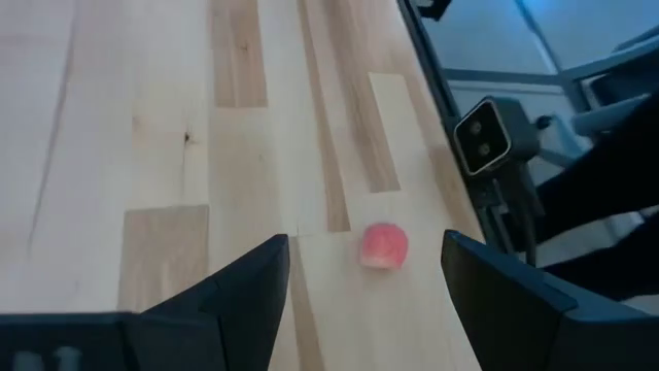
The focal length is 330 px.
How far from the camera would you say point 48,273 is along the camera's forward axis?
0.171 meters

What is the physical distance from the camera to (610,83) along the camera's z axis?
1125 mm

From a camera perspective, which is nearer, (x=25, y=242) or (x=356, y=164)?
(x=25, y=242)

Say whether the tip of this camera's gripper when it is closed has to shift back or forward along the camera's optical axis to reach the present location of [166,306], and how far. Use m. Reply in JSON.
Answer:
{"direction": "back", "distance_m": 0.048}

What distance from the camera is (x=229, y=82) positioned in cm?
24.8

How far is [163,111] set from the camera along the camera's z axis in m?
0.226

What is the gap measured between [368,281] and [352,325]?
1.08 inches

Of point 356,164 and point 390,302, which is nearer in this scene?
point 390,302

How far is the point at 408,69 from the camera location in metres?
0.299

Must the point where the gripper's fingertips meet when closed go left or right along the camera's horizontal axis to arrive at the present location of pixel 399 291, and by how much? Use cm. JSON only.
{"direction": "right", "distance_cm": 3.2}

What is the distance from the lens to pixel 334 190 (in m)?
0.230

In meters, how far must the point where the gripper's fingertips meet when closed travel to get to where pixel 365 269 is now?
0.106

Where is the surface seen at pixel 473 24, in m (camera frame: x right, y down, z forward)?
(0.712, -0.835, 1.677)

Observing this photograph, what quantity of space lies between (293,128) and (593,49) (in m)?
2.247

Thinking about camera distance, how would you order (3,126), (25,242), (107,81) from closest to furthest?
(25,242)
(3,126)
(107,81)

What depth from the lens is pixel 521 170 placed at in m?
0.218

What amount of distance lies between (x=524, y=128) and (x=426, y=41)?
0.149 m

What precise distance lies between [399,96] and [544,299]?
242 millimetres

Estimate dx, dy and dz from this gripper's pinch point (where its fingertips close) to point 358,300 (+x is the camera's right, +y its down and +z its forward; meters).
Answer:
(0.006, 0.048, 0.091)

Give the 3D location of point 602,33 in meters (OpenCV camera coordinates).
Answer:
(1.552, -0.893, 1.896)

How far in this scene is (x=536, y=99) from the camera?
1.534m

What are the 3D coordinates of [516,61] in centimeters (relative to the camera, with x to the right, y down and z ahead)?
(90.4, -62.8, 162.7)

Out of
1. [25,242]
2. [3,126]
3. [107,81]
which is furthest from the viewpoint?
[107,81]

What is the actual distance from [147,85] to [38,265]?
130 millimetres

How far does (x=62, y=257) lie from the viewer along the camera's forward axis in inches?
6.89

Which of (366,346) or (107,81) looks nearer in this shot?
(366,346)

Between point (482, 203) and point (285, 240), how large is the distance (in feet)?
0.632
